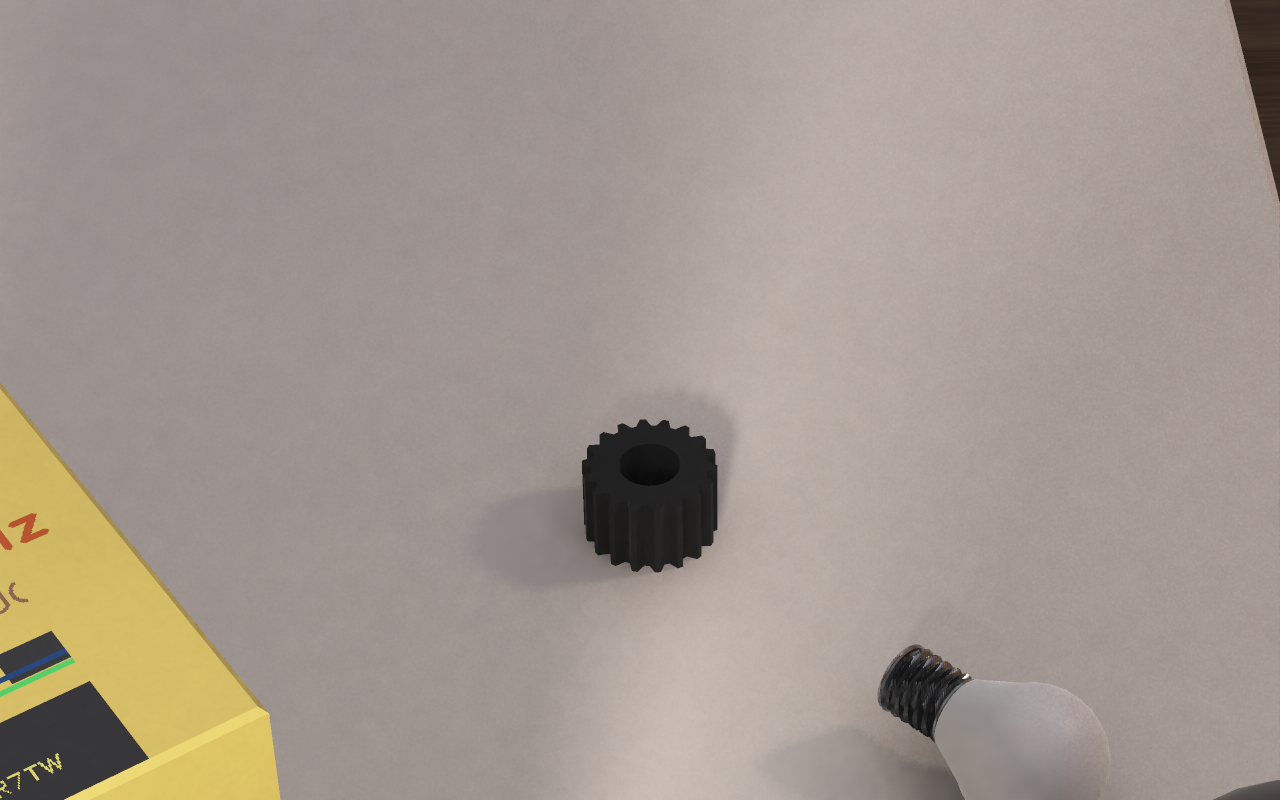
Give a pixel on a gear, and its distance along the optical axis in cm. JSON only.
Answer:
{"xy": [650, 495], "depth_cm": 65.0}

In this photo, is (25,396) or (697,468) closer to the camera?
(697,468)

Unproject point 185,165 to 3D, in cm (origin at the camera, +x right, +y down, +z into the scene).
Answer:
(-10.2, -5.3, 75.7)

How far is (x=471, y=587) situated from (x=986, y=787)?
0.12m

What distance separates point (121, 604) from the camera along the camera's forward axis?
1.177ft

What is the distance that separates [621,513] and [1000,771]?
0.10 m

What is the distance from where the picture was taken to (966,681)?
607 millimetres

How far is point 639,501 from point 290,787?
88 millimetres

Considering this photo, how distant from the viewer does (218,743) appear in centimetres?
34.6

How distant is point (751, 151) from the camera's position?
2.484 ft

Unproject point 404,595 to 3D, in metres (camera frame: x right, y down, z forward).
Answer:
(-0.046, 0.038, 0.655)

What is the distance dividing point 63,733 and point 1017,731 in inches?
10.86

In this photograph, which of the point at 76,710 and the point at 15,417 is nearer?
the point at 76,710

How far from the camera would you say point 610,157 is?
0.76m

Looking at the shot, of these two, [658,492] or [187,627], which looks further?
[658,492]

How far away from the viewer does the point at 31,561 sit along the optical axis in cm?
36.4

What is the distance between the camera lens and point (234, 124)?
76.8cm

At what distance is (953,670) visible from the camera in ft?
2.00
